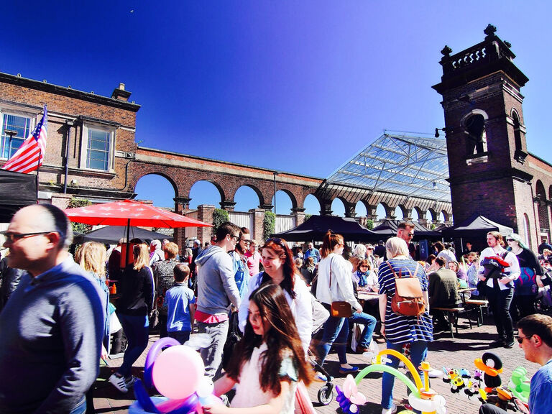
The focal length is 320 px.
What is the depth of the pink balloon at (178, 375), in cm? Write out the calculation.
Edges: (179, 344), (179, 399)
True size ≈ 23.6 cm
Apparent size = 399 - 344 = 55 px
Depth = focal length · true size / apparent size = 320 · 23.6 / 55 = 137.3 cm
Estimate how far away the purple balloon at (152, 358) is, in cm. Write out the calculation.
Edges: (175, 339), (146, 386)
True size ≈ 26.0 cm
Apparent size = √((175 - 146)² + (386 - 339)²) = 55 px
Depth = focal length · true size / apparent size = 320 · 26.0 / 55 = 151.3 cm
